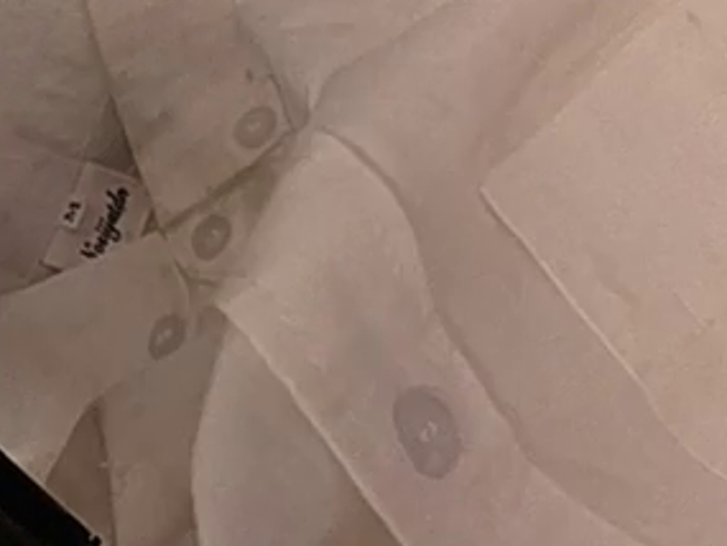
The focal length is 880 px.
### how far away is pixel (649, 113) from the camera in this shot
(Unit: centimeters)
about 23.6 cm

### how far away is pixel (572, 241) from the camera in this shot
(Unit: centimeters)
about 23.0 cm

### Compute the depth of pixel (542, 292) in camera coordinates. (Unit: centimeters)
about 22.6 cm

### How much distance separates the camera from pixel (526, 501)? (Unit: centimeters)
about 21.0 cm

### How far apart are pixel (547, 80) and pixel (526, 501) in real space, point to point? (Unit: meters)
about 0.109 m

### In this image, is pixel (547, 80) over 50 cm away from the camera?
no

